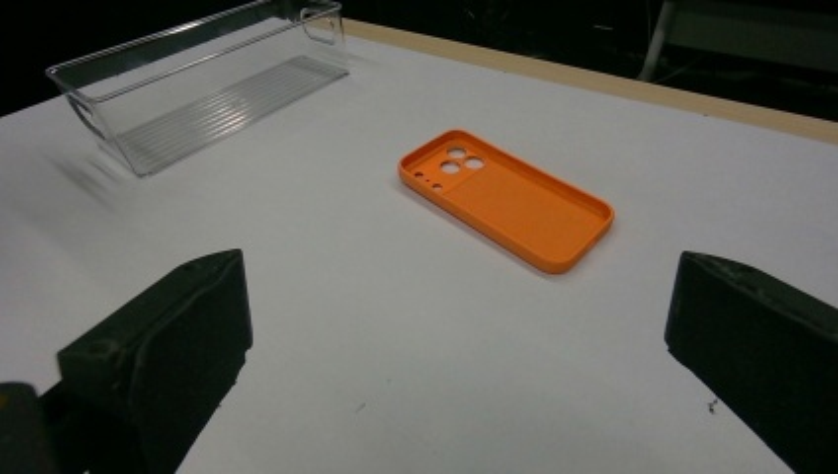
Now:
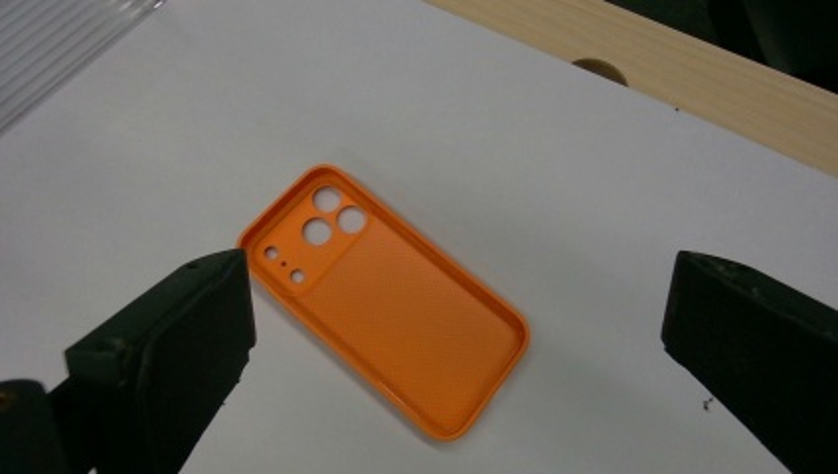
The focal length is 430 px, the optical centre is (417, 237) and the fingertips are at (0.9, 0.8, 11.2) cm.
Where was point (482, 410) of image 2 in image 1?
[578, 256]
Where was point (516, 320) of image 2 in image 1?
[603, 208]
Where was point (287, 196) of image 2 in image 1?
[431, 144]
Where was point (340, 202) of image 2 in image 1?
[465, 154]
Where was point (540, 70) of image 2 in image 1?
[602, 98]
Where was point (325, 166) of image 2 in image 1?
[458, 130]
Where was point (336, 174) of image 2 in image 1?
[466, 136]
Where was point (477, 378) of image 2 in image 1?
[574, 239]
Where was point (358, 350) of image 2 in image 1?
[483, 223]
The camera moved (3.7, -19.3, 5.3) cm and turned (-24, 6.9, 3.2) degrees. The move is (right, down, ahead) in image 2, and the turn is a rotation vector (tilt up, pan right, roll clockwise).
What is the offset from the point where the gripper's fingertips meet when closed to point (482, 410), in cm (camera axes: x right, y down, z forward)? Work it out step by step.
Same point in image 1: (578, 256)
Lens distortion: small
Corrected for the turn = (578, 256) rotated by (24, -6.9, -3.2) degrees = (526, 62)
Disparity in y = 62 - 410 = -348 px
Pixels from centre = 62 - 237 = -175 px
Depth = (focal length * move down - pixels from centre * move ahead) / disparity = (430 * (-19.3) - (-175) * 5.3) / (-348) = (-8299 - (-927.5)) / (-348) = -7371.5 / (-348) = 21.2 cm
Right of the camera = (x - centre x) * depth / focal length = (482 - 417) * 21.2 / 430 = 3.2 cm
Down from the camera = (y - centre y) * depth / focal length = (410 - 237) * 21.2 / 430 = 8.5 cm
From the fingertips = (right, down, depth) - fingertips = (3.2, 8.5, 21.2) - (0.9, 0.8, 11.2) = (2.3, 7.7, 10.0) cm
Between the fingers? no
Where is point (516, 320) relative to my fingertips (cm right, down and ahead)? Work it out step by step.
Same point in image 1: (603, 208)
Lens distortion: small
Corrected for the turn = (603, 208) rotated by (24, -6.9, -3.2) degrees = (556, 5)
Disparity in y = 5 - 320 = -315 px
Pixels from centre = 5 - 237 = -232 px
Depth = (focal length * move down - pixels from centre * move ahead) / disparity = (430 * (-19.3) - (-232) * 5.3) / (-315) = (-8299 - (-1229.6)) / (-315) = -7069.4 / (-315) = 22.4 cm
Right of the camera = (x - centre x) * depth / focal length = (516 - 417) * 22.4 / 430 = 5.2 cm
Down from the camera = (y - centre y) * depth / focal length = (320 - 237) * 22.4 / 430 = 4.3 cm
From the fingertips = (right, down, depth) - fingertips = (5.2, 4.3, 22.4) - (0.9, 0.8, 11.2) = (4.3, 3.5, 11.2) cm
Between the fingers? no
